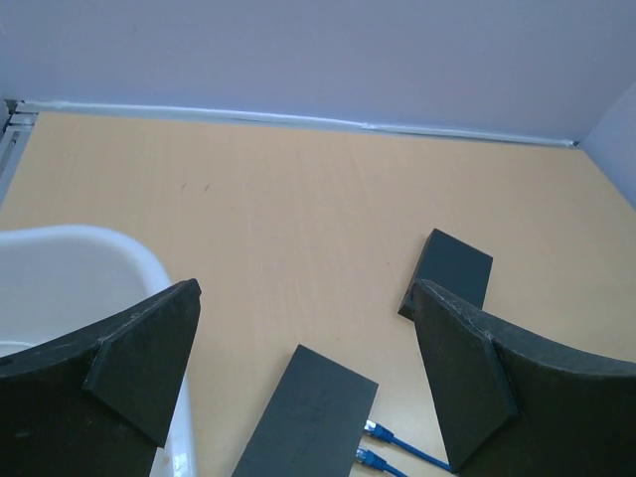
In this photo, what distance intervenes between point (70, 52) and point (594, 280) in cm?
89.3

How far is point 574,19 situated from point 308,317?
0.696m

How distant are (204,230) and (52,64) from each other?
1.189ft

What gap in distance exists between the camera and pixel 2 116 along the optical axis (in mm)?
592

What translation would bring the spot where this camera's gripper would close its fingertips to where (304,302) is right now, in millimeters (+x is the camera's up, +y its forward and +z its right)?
(-57, 338, -15)

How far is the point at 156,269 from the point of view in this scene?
30.4 centimetres

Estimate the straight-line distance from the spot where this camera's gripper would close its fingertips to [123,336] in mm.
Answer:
71

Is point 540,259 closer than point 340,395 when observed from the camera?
No

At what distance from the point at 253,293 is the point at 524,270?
16.55 inches

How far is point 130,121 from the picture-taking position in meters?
0.621

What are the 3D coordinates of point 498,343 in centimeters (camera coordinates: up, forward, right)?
(-2.1, 8.2, 3.8)

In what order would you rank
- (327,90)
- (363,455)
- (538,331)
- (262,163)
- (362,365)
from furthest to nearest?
(327,90) > (262,163) > (538,331) > (362,365) > (363,455)

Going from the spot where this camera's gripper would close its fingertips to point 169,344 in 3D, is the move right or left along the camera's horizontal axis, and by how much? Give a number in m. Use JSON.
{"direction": "left", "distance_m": 0.041}

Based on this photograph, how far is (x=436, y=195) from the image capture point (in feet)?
2.197

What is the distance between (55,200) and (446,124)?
2.365 ft

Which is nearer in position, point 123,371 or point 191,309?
point 123,371

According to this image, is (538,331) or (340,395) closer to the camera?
(340,395)

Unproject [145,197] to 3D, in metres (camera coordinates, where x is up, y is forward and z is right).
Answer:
(0.065, 0.535, -0.242)

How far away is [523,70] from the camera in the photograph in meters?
0.742

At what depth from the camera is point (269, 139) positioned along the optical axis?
0.666 meters

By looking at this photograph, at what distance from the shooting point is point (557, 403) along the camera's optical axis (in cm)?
6.0

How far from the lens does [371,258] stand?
1.818 ft

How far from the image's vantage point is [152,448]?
10.8 cm

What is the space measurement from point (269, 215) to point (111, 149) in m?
0.258

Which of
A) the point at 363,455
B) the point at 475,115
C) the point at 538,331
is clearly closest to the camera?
the point at 363,455

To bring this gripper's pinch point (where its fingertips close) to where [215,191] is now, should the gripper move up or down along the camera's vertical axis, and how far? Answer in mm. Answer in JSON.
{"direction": "up", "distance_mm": 94}

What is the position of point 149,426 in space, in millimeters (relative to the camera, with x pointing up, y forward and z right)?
(-50, 106, -47)
